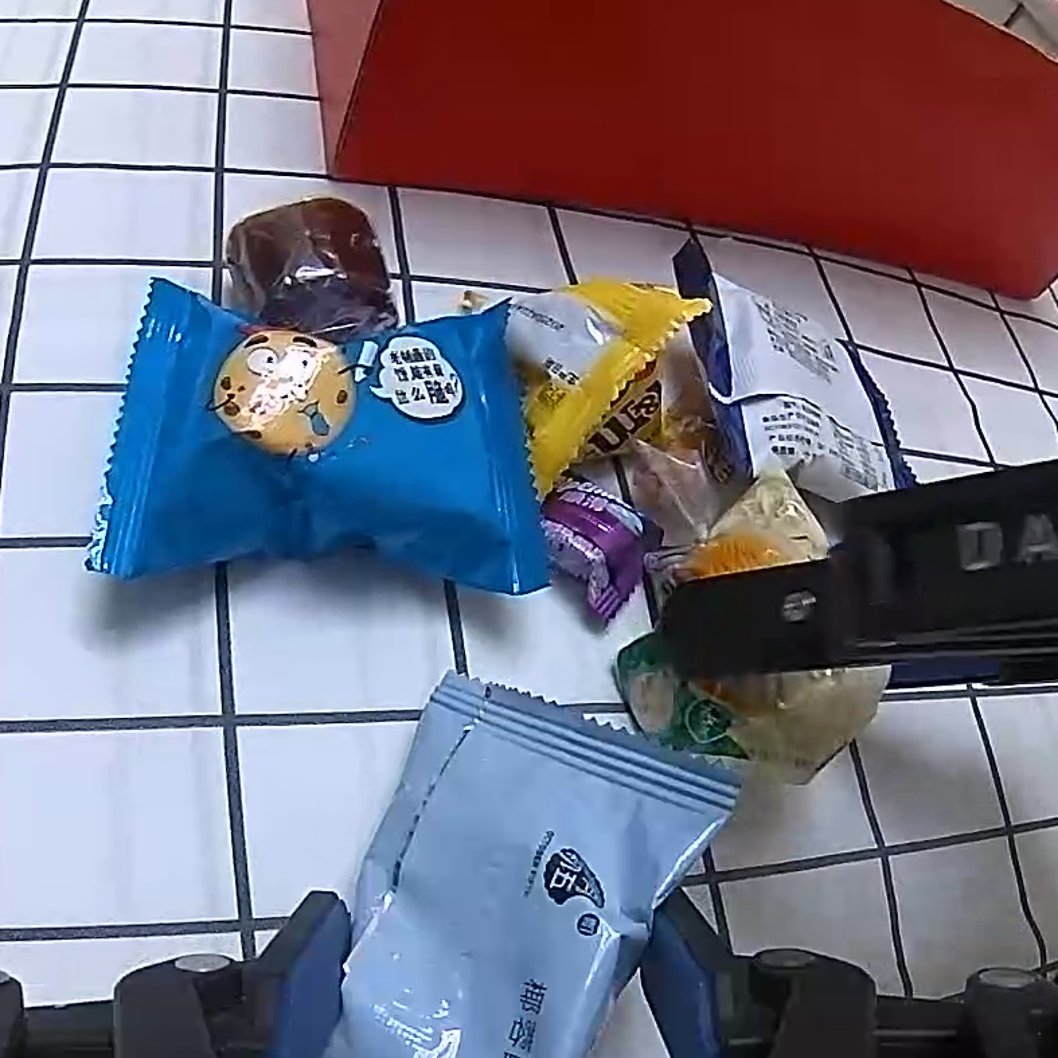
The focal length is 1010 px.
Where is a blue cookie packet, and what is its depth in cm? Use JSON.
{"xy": [253, 442], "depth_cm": 17.0}
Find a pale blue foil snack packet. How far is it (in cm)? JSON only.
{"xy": [522, 861], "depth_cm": 14.5}
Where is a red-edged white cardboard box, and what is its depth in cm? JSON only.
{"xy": [545, 23], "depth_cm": 20.3}
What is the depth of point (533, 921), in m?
0.141
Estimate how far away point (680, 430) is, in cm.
21.8
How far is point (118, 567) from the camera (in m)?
0.167
